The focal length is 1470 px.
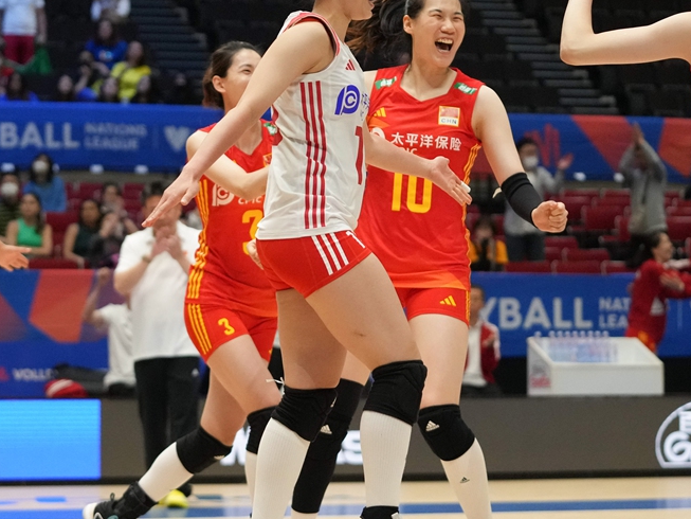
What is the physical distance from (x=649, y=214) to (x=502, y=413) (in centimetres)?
483

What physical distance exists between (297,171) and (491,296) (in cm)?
843

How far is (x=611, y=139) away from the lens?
1682 cm

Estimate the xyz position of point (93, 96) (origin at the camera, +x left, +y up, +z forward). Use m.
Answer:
(2.86, 1.84, 16.65)

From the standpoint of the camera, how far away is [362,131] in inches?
186

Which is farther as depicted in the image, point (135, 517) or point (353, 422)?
point (353, 422)

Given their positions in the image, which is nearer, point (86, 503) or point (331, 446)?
point (331, 446)

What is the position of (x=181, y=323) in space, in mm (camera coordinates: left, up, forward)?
(1004, -392, 8980)

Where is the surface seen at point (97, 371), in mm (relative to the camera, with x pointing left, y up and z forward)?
(1910, -861, 11303)

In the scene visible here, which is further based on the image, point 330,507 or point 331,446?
point 330,507

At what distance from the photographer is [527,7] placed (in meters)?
21.8

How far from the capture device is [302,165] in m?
4.37

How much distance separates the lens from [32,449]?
10.4 m

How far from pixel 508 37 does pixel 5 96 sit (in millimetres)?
8240

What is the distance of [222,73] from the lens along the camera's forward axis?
19.9ft

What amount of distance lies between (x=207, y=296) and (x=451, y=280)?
3.41ft

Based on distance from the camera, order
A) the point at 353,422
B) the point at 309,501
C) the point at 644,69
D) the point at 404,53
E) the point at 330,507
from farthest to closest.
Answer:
the point at 644,69, the point at 353,422, the point at 330,507, the point at 404,53, the point at 309,501

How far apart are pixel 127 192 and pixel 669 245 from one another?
6.19m

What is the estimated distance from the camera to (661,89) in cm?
1955

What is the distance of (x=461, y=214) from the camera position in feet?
18.0

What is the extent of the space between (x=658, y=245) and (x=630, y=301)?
57cm

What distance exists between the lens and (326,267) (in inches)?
168

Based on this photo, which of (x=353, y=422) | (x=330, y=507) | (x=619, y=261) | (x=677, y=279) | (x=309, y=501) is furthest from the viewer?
(x=619, y=261)
